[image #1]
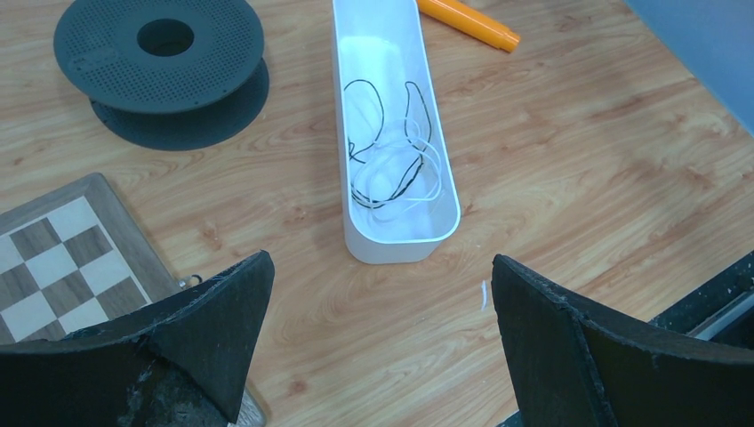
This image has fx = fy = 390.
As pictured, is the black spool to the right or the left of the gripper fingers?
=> left
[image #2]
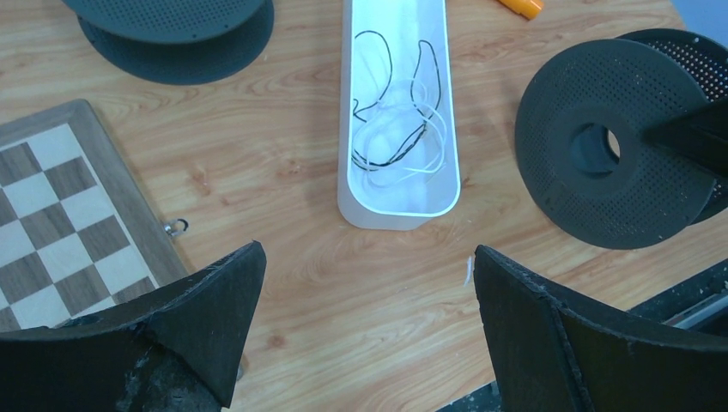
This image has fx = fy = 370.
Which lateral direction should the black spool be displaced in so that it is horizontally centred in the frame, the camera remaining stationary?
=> right
